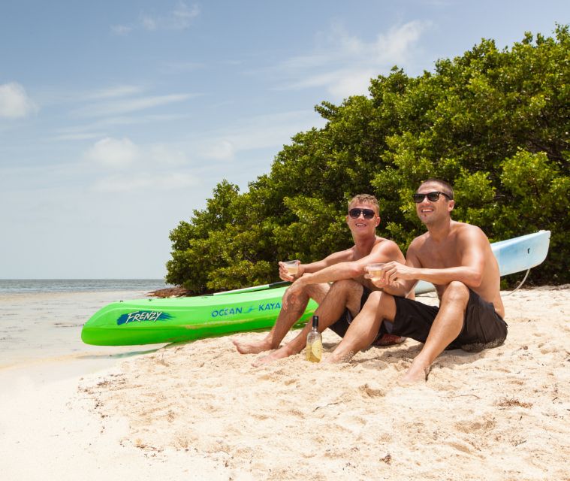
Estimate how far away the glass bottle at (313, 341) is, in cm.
376.6
